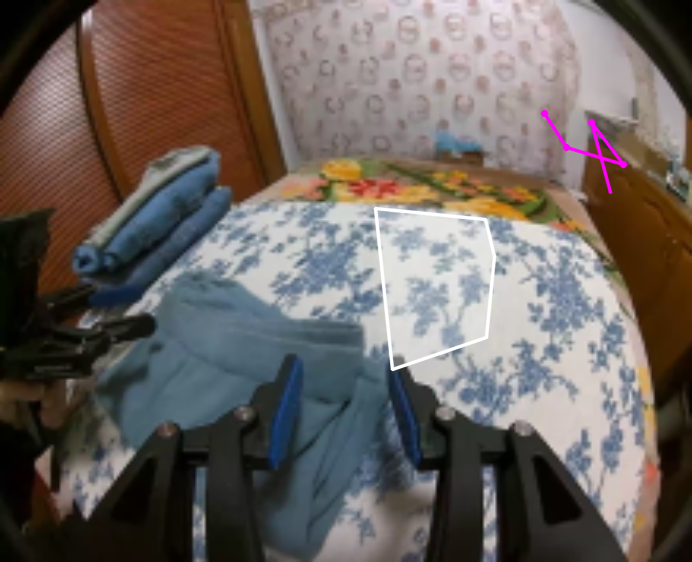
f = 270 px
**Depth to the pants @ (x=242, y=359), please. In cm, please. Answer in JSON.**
{"answer_cm": 17.5}

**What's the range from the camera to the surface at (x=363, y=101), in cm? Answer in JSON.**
{"answer_cm": 156.8}

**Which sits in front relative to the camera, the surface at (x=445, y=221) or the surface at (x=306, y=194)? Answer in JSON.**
{"answer": "surface at (x=445, y=221)"}

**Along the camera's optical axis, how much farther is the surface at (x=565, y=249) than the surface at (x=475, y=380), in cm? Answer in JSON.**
{"answer_cm": 6.1}

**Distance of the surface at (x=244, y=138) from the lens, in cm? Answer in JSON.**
{"answer_cm": 106.0}

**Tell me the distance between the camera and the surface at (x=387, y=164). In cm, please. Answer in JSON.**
{"answer_cm": 117.9}

